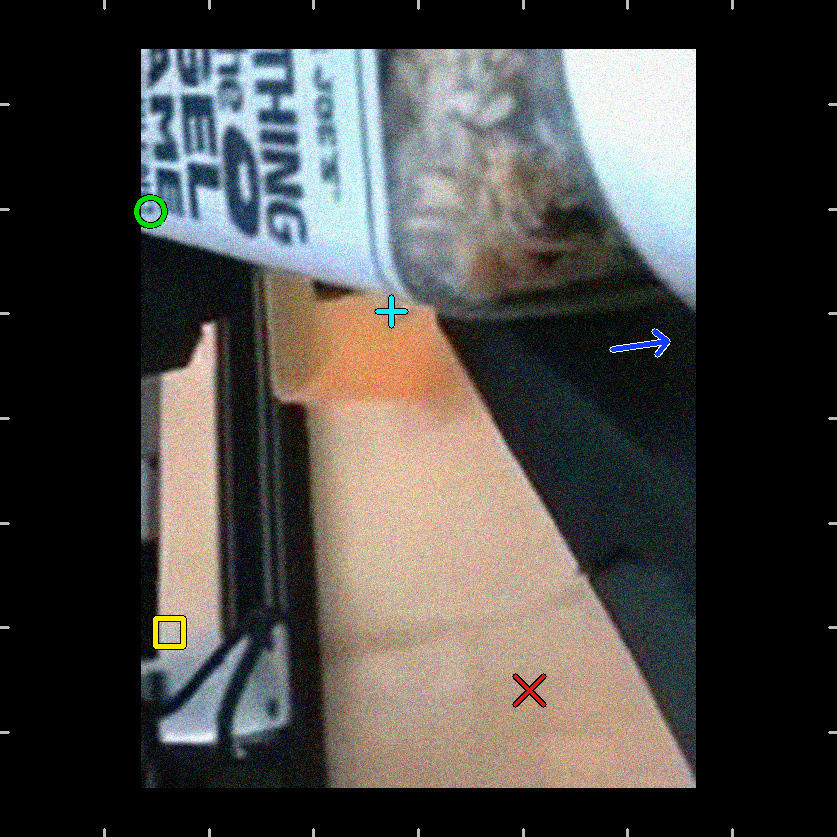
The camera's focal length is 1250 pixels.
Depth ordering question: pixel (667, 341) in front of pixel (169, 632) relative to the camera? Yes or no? Yes.
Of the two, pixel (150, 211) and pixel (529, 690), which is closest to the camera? Pixel (150, 211).
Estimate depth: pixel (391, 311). 67.5 centimeters.
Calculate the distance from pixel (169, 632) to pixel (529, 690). 33.1 centimeters.
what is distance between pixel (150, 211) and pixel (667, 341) 5.8 centimeters.
